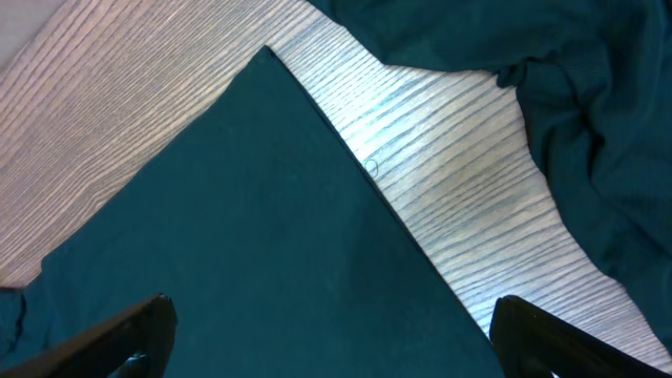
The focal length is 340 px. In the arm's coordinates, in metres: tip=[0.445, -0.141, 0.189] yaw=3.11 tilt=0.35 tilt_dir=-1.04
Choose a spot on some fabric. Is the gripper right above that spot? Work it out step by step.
Fabric: pixel (580, 50)
Spot straight below the gripper: (378, 200)
Error right in the picture ≈ 0.130 m
Error up in the picture ≈ 0.107 m
Picture right, in the arm's axes = (cos(yaw), sin(yaw)) = (cos(3.11), sin(3.11)) = (-1.000, 0.032)
Picture up, in the arm's axes = (-sin(yaw), cos(yaw)) = (-0.032, -1.000)
Move = error right × picture right + error up × picture up = 0.130 × (-1.000, 0.032) + 0.107 × (-0.032, -1.000) = (-0.133, -0.103) m
New position = tip + move = (0.445, -0.141) + (-0.133, -0.103) = (0.312, -0.244) m
Length of the move = √((-0.133)² + (-0.103)²) = 0.168 m
Lined up (within 0.02 m)? 0.168 ≥ 0.02, so no
